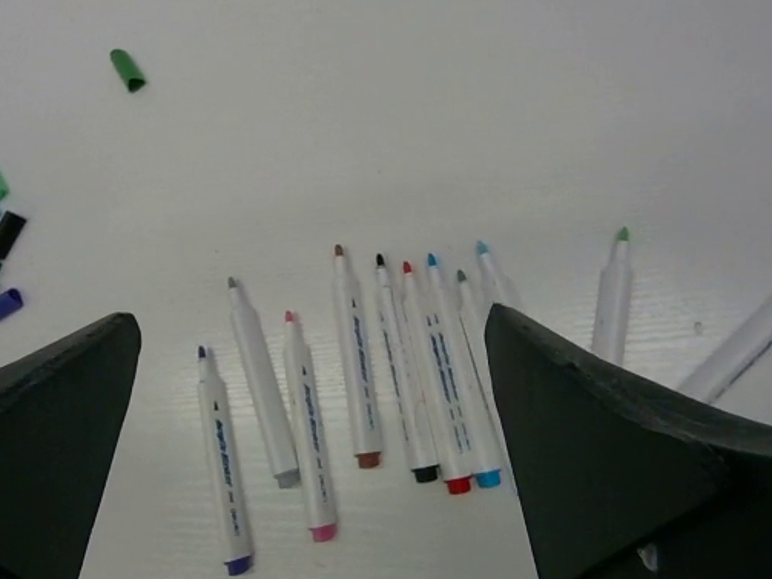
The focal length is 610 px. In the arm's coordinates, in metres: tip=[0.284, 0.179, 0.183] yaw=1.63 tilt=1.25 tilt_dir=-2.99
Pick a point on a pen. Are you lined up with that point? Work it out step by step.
Pen: at (214, 406)
Spot straight below the gripper: (410, 399)
Gap right in the picture: about -0.103 m
Gap up in the picture: about 0.001 m
Picture right, in the arm's axes = (cos(yaw), sin(yaw)) = (cos(1.63), sin(1.63)) = (-0.059, 0.998)
Picture up, in the arm's axes = (-sin(yaw), cos(yaw)) = (-0.998, -0.059)
Move = gap right * picture right + gap up * picture up = -0.103 * (-0.059, 0.998) + 0.001 * (-0.998, -0.059) = (0.005, -0.103) m
Target = tip + move = (0.284, 0.179) + (0.005, -0.103) = (0.289, 0.076) m
Length of the move = sqrt(0.005^2 + (-0.103)^2) = 0.103 m
Lined up (within 0.02 m)? 0.103 >= 0.02, so no
